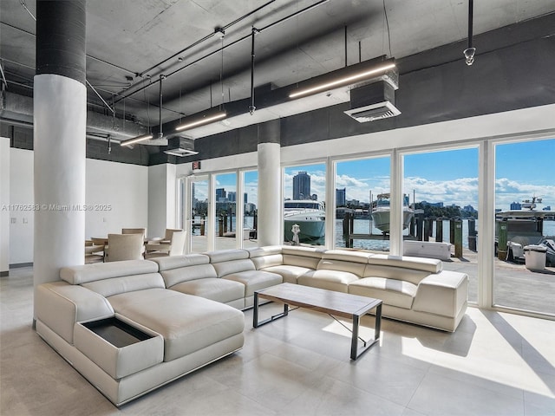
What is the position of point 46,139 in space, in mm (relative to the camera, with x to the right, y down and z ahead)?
(-2607, -768, 3443)

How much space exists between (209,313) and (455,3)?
4.35m

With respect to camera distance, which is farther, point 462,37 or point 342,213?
point 342,213

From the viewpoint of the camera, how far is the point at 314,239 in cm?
662

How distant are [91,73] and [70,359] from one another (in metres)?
4.93

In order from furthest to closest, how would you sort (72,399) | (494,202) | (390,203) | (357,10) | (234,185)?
1. (234,185)
2. (390,203)
3. (494,202)
4. (357,10)
5. (72,399)

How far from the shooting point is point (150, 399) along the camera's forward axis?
7.37ft

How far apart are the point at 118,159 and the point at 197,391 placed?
816cm

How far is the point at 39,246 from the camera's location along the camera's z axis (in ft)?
11.4

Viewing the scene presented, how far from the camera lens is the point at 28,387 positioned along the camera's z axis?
2377 millimetres

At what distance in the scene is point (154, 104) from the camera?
7.02 meters

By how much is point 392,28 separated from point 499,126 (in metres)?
2.04

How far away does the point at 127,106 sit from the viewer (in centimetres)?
712

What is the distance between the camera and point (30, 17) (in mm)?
3906

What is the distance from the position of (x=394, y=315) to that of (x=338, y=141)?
3299 millimetres

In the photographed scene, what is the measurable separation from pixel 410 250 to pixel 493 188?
156 cm

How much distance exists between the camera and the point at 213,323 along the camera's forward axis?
2.68 m

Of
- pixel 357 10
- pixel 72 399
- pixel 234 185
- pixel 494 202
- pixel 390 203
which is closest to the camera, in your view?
pixel 72 399

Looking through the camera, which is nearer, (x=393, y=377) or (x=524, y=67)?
(x=393, y=377)

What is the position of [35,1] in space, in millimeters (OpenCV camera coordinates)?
(-2857, -2438, 3598)

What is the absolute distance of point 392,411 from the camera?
2.16 metres

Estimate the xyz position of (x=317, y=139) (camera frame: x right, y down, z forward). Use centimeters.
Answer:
(81, -137, 612)

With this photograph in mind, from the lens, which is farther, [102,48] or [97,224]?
[97,224]
